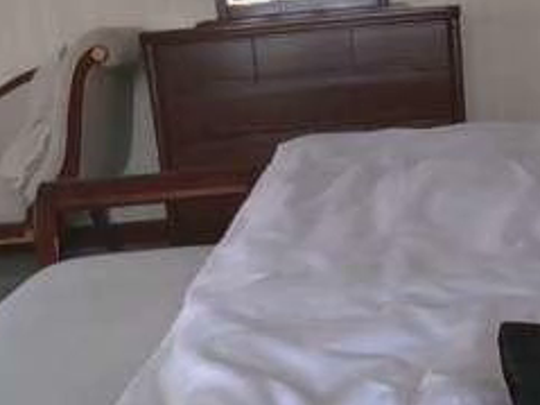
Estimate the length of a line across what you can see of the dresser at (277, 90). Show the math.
Actual size ≈ 113.0 cm
Endpoints: (152, 102), (458, 73)
Apparent size = √((458 - 152)² + (102 - 73)²) = 307 px
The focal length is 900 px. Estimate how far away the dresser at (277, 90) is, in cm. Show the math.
Depth = focal length × actual size / apparent size = 900 × 113.0 / 307 = 331.3 cm
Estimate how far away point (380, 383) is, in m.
0.621
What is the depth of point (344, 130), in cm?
331.9
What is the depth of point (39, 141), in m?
3.121
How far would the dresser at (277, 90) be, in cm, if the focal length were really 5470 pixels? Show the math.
Depth = focal length × actual size / apparent size = 5470 × 113.0 / 307 = 2013.4 cm
